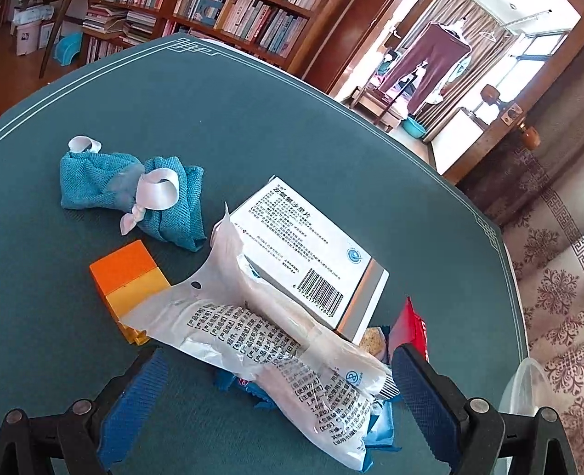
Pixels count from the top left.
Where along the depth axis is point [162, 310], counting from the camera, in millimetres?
approximately 102 millimetres
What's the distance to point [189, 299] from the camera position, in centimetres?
approximately 12 centimetres
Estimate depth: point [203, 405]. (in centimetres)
approximately 13 centimetres
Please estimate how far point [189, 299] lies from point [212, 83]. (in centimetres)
approximately 30 centimetres
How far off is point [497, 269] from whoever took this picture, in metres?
approximately 0.40 metres
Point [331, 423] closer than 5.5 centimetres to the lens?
no
